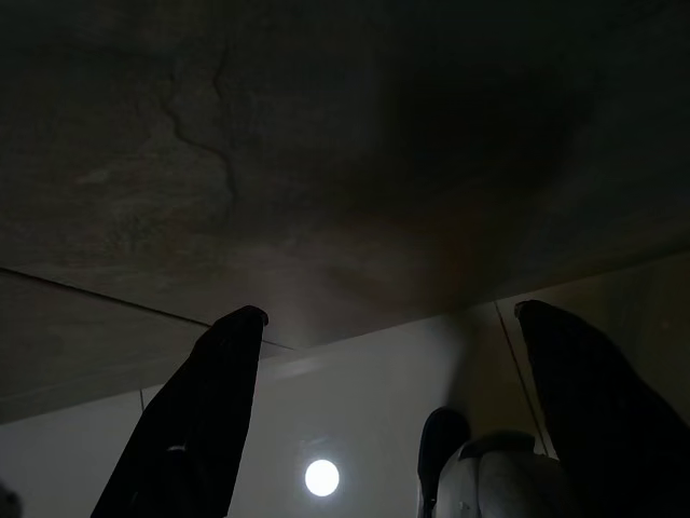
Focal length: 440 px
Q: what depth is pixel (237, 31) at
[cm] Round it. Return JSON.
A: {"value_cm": 7}
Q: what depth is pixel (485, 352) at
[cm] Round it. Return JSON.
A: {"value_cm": 66}
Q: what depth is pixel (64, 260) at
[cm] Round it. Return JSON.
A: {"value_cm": 13}
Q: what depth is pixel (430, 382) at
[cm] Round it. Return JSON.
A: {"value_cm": 65}
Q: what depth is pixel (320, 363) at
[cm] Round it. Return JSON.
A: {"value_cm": 66}
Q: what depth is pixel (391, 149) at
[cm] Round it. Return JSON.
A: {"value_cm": 10}
